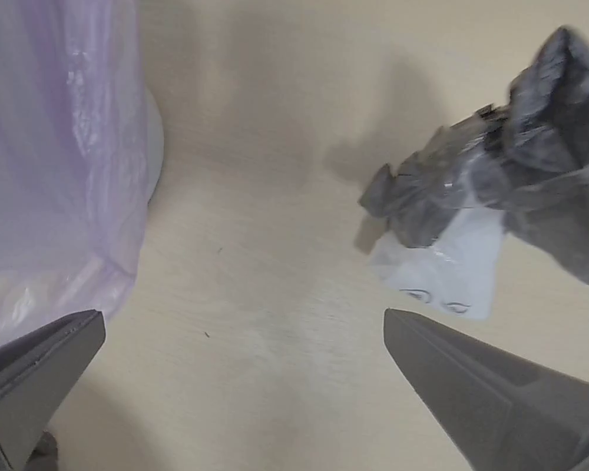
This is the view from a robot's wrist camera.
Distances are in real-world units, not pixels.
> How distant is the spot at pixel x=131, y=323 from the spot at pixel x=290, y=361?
The distance separating the spot at pixel x=290, y=361 and the spot at pixel x=131, y=323 is roughly 0.141 meters.
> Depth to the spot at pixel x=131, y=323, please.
The spot at pixel x=131, y=323 is at a depth of 0.248 meters.
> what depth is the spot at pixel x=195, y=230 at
The camera sees the spot at pixel x=195, y=230 at a depth of 0.244 meters.
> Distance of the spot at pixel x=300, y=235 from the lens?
The spot at pixel x=300, y=235 is at a depth of 0.248 meters.
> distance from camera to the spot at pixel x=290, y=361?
The depth of the spot at pixel x=290, y=361 is 0.256 meters.
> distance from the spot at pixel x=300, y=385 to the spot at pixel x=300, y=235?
A straight line from the spot at pixel x=300, y=385 to the spot at pixel x=300, y=235 would be 0.129 meters long.
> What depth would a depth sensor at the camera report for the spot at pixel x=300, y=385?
The spot at pixel x=300, y=385 is at a depth of 0.259 meters.
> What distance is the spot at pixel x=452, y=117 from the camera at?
The photo places the spot at pixel x=452, y=117 at a depth of 0.248 meters.
